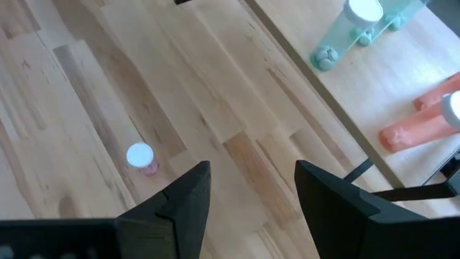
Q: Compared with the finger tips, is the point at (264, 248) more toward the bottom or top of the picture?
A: Bottom
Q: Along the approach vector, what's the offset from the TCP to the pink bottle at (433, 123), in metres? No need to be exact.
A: ~0.05 metres
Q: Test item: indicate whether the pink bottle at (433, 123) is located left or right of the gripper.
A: Right
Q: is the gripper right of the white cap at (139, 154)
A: Yes
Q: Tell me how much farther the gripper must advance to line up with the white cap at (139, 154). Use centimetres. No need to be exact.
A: ~12 centimetres
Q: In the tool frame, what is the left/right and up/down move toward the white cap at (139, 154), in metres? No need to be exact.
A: Left 0.11 metres and down 0.05 metres
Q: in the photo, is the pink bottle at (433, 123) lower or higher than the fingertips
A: Higher
